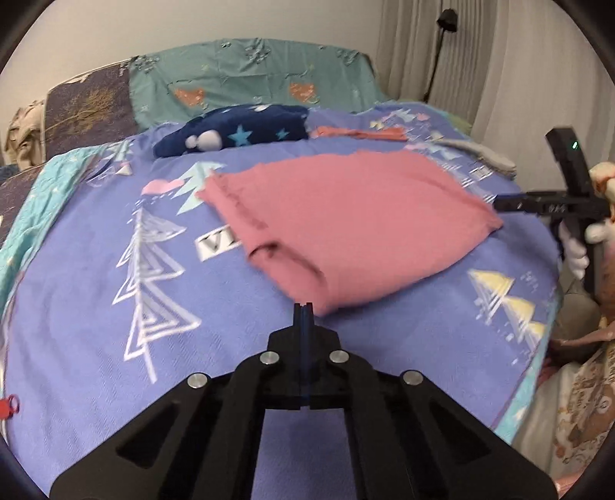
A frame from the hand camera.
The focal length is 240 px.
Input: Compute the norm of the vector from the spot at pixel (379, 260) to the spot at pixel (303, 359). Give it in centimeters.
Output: 14.8 centimetres.
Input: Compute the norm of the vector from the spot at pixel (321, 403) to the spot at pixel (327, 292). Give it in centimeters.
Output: 10.7 centimetres.
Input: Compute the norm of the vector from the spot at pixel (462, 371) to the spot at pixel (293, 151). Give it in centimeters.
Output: 41.4 centimetres.
